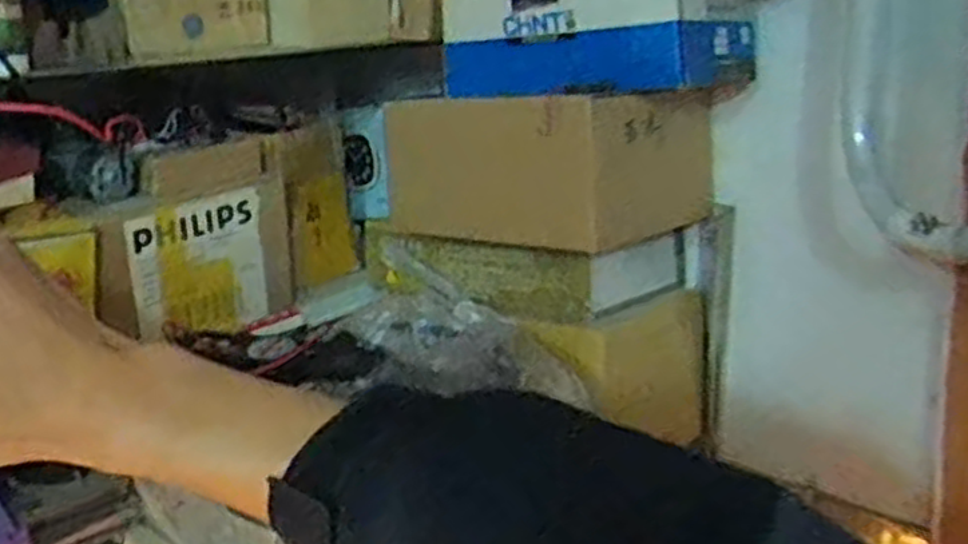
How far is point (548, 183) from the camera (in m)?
0.592
